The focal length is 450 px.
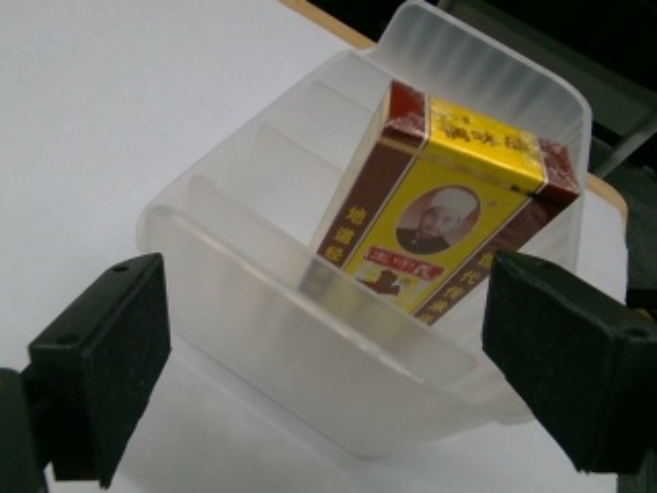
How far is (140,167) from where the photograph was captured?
0.244m

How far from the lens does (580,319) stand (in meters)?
0.074

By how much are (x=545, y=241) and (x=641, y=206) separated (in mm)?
2072

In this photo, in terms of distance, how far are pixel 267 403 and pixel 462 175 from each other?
127 mm

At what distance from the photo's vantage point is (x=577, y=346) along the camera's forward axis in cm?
7.4

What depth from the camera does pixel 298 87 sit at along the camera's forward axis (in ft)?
0.787

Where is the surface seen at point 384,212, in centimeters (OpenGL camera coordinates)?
(1.8, 1.1, -14.5)

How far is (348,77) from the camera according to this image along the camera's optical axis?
275 mm

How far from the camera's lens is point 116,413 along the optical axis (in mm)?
69

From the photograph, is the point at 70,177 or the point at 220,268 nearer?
the point at 220,268

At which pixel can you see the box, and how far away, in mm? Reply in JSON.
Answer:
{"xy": [444, 206], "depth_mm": 141}

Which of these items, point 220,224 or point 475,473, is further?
point 475,473

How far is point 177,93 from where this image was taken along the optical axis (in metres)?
0.291

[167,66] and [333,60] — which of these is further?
[167,66]

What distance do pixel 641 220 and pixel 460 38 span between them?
192.0 cm

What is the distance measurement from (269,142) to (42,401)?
0.539 ft

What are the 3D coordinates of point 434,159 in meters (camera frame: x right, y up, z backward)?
(0.029, 0.024, -0.127)

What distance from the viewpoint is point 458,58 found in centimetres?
28.5

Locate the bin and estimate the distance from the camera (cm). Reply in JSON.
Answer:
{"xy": [286, 317], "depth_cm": 12.8}
